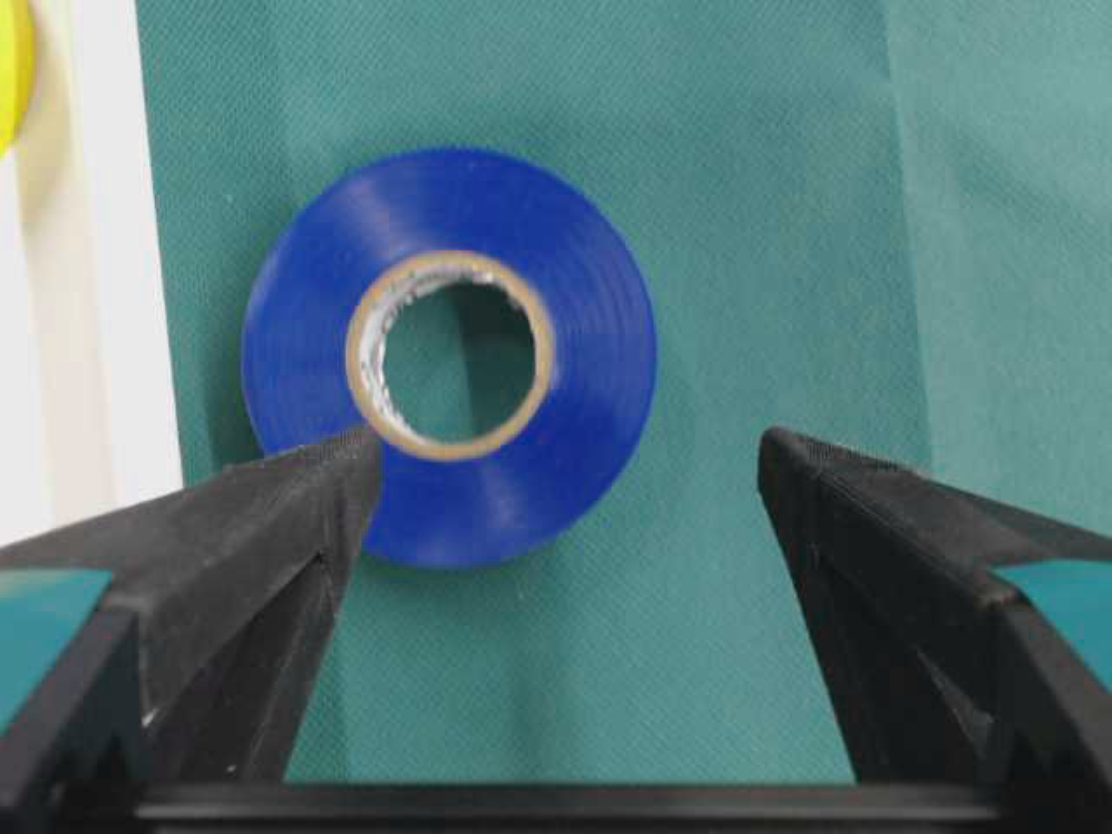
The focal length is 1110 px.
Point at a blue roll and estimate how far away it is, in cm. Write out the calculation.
Location: (426, 221)
Edge pixels: (306, 211), (600, 494)
Size in pixels = √((600 - 306)² + (494 - 211)²) = 408 px
Actual size ≈ 7.1 cm
Depth = focal length · actual size / size in pixels = 1110 · 7.1 / 408 = 19.3 cm
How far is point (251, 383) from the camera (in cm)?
19.4
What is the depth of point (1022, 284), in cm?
20.7
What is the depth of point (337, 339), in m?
0.194
